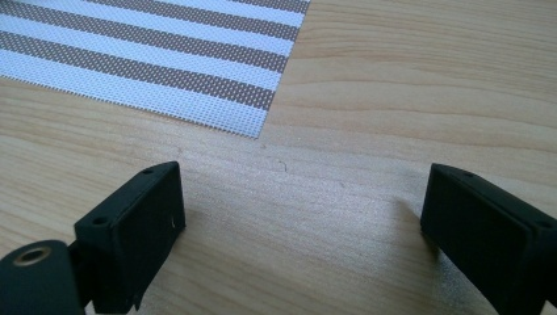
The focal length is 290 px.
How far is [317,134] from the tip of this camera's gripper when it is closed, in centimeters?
1.8

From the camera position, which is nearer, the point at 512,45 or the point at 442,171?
the point at 442,171

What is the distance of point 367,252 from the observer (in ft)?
0.31

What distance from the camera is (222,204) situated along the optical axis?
0.10 m

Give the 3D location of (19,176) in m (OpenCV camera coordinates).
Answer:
(-0.099, 0.007, 0.108)

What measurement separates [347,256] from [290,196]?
0.03m

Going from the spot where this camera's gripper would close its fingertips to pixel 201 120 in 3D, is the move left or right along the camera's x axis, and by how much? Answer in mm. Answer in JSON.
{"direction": "left", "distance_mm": 41}

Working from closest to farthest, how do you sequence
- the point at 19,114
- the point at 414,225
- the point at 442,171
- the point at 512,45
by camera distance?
the point at 442,171, the point at 414,225, the point at 19,114, the point at 512,45

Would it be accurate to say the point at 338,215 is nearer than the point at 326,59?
Yes

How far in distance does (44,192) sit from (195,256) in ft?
0.21

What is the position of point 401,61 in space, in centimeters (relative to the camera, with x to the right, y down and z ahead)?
(6.0, -4.7, 13.8)

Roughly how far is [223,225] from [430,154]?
0.08m

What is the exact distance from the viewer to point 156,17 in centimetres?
15.2

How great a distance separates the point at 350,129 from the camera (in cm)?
11.9

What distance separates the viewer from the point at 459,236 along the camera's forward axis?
73 millimetres

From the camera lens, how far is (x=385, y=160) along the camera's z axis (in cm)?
11.2

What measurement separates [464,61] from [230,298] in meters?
0.15

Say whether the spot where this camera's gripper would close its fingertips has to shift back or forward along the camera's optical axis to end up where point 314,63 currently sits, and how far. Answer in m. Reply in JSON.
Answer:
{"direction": "forward", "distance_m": 0.024}

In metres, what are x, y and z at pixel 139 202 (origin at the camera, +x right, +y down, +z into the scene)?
(-0.031, 0.010, 0.065)

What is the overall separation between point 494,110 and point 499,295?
0.09m

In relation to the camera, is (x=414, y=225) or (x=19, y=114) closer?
(x=414, y=225)

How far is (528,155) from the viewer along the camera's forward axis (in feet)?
0.37

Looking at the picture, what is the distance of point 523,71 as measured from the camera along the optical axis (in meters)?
0.14

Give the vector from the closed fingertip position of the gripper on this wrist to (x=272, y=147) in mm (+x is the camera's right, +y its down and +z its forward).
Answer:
(-11, -10, 2)

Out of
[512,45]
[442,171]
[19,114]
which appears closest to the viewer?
[442,171]

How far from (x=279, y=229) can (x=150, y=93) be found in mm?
83

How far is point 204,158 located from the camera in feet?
0.37
